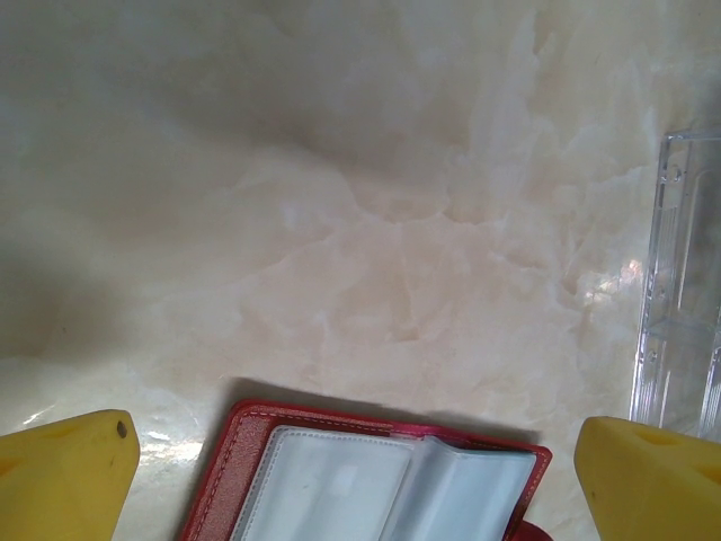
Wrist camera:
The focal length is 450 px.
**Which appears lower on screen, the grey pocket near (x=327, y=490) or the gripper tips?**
the grey pocket near (x=327, y=490)

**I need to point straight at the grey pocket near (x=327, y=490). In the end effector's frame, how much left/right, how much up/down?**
10 millimetres left; 63 millimetres down

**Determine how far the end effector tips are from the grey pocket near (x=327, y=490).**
73 millimetres

